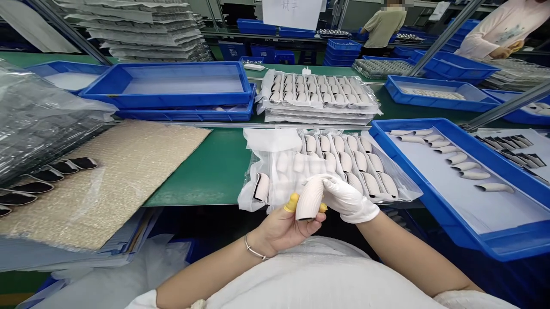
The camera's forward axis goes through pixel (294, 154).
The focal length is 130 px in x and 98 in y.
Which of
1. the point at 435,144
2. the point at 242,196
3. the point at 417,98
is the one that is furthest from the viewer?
the point at 417,98

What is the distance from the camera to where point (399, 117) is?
104.1 centimetres

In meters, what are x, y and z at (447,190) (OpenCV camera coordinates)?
(0.520, 0.164, 0.455)

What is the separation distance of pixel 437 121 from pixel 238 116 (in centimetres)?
93.2

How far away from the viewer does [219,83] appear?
0.742m

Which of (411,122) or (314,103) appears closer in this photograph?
(314,103)

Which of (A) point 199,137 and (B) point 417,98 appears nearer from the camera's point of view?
(A) point 199,137

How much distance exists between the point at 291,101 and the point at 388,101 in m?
0.881

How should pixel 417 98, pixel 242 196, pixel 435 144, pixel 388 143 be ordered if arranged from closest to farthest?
1. pixel 242 196
2. pixel 388 143
3. pixel 435 144
4. pixel 417 98

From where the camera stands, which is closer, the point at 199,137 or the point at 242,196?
the point at 242,196

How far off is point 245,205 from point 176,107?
695 mm

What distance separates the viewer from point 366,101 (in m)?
0.566

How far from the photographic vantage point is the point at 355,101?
22.26 inches

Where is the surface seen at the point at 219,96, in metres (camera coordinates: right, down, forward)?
(-0.328, -0.333, 0.579)

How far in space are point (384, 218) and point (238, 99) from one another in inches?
29.24

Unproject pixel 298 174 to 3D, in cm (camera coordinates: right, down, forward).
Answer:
(1.3, 8.2, 42.3)

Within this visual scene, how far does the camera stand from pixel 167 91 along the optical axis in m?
0.724

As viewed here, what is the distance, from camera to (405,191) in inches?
15.54

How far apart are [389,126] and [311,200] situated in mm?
635

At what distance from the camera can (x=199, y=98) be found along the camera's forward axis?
1.846 ft

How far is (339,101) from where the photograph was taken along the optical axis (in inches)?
21.85

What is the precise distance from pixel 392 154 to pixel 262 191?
0.474 metres

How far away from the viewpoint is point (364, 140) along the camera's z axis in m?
0.541
